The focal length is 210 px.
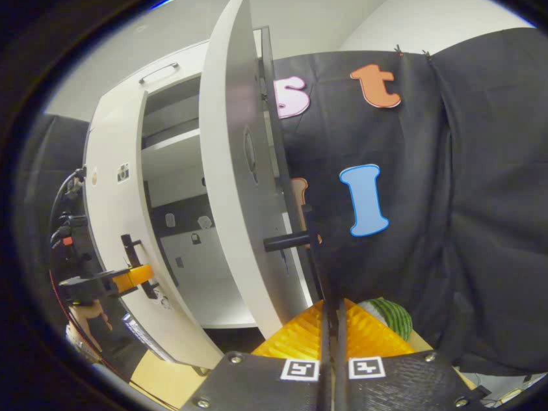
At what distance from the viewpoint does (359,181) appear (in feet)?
2.347

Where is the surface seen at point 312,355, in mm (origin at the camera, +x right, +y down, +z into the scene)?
(11, 74, 69)

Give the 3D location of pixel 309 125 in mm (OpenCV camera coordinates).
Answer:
(119, -350, 746)

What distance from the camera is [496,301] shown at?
384 mm

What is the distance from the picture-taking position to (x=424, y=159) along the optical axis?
0.620m

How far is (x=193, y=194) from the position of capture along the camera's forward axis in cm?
58.5

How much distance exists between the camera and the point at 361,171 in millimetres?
711

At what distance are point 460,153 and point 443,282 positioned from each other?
677mm

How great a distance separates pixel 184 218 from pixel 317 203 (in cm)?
46.6

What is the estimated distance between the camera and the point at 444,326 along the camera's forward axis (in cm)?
65.9

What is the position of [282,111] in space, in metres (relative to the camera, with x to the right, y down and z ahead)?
(0.011, -0.424, 0.763)

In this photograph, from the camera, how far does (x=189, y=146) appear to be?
41.3cm

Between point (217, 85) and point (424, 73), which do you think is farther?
point (424, 73)

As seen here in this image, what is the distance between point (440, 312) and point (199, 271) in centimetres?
112.8

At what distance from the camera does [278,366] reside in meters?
0.058

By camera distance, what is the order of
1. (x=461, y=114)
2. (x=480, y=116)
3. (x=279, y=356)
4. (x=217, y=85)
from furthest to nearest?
(x=461, y=114) → (x=480, y=116) → (x=217, y=85) → (x=279, y=356)

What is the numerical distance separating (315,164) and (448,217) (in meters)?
0.604

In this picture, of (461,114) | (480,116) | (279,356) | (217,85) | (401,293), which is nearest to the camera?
(279,356)

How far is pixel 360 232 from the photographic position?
2.382 ft

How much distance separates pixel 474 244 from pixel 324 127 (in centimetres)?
80.7

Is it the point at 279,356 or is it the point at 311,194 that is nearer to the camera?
the point at 279,356

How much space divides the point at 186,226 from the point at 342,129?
667 millimetres
